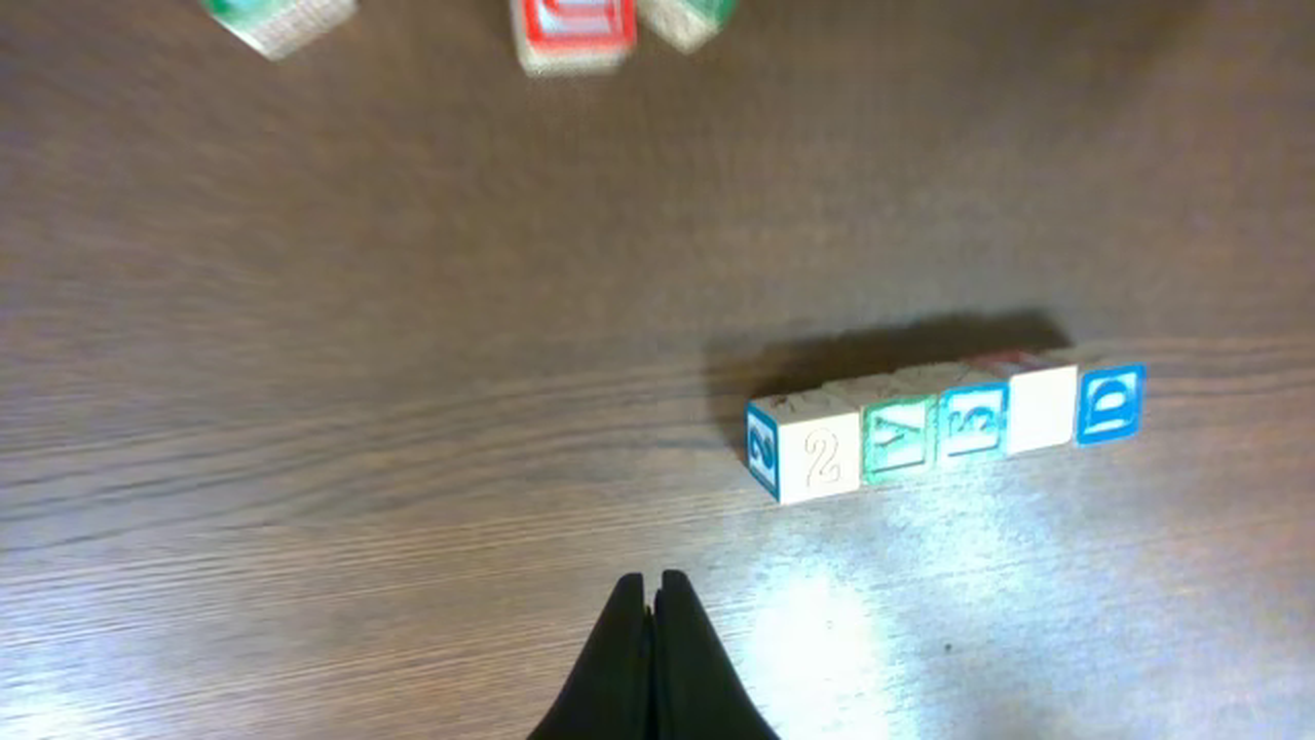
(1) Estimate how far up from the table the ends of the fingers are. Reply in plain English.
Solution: I'd estimate 0.143 m.
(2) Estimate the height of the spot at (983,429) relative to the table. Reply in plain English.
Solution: Its height is 0.032 m.
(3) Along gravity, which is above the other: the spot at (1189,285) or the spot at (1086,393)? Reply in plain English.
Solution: The spot at (1086,393) is higher.
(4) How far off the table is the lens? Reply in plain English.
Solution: It's 0.225 m up.
